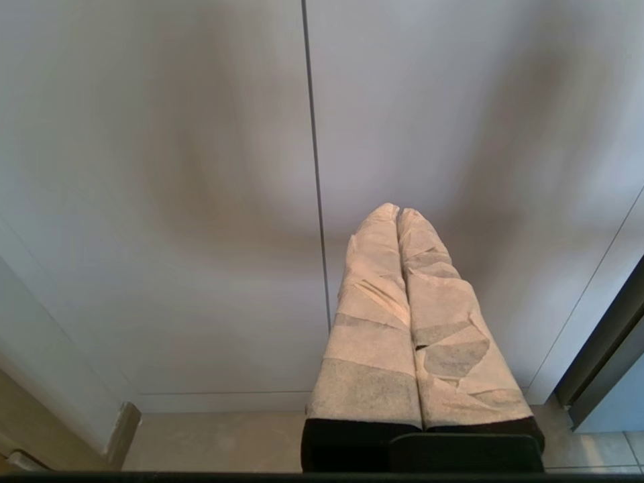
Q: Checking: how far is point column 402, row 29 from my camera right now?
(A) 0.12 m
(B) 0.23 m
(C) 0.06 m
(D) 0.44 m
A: (D) 0.44 m
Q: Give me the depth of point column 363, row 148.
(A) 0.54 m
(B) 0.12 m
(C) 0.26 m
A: (A) 0.54 m
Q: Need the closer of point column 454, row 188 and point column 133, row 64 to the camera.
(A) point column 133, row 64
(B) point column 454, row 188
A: (A) point column 133, row 64
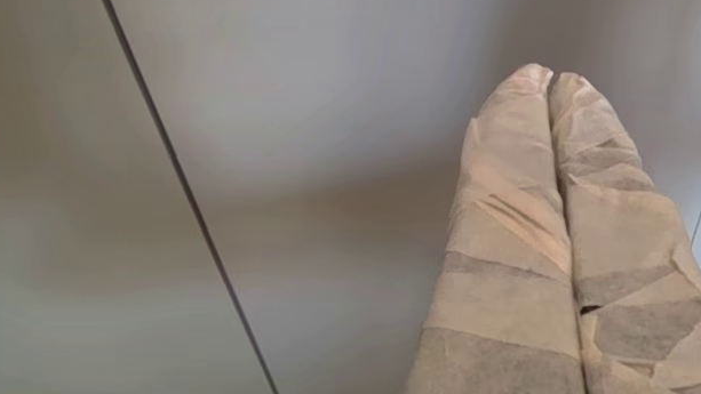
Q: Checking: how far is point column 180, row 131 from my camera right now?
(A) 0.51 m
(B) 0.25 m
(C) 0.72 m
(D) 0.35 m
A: (A) 0.51 m
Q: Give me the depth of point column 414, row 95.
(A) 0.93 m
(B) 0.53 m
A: (B) 0.53 m
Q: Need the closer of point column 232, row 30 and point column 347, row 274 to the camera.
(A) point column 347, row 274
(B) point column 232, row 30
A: (B) point column 232, row 30
